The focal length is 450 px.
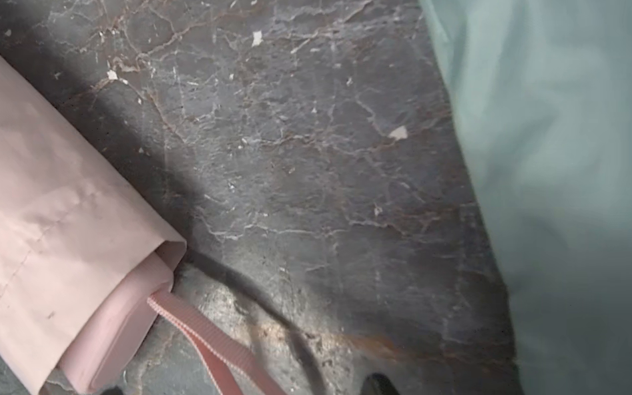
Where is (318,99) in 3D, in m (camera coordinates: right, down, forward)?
(0.000, -0.028, 0.137)

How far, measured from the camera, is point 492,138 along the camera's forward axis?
0.307 ft

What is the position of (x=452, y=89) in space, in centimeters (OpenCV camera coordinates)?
(2.8, -2.2, 10.0)

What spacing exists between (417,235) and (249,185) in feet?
0.174

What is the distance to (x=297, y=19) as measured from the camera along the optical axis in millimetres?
137

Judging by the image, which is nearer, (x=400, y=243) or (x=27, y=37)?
(x=400, y=243)

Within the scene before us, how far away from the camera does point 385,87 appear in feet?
0.426

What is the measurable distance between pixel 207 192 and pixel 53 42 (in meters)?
0.101

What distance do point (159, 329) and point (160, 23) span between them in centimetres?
10.6

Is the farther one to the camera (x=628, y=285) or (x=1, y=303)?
(x=1, y=303)

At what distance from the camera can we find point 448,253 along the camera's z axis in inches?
4.99

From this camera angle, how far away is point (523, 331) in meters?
0.098

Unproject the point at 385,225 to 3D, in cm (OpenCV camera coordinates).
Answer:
(1.8, 0.7, 13.2)

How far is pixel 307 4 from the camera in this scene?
0.446ft

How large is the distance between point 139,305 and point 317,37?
3.70 inches

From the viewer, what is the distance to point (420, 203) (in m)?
0.129

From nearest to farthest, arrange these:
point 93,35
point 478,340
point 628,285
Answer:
point 628,285 → point 478,340 → point 93,35

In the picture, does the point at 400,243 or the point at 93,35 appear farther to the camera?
the point at 93,35

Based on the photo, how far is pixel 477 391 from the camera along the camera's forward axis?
127 millimetres

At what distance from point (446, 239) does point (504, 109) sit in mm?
45

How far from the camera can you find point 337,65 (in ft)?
0.440

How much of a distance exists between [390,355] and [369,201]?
0.041m

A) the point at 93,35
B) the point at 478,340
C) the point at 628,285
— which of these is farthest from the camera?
the point at 93,35
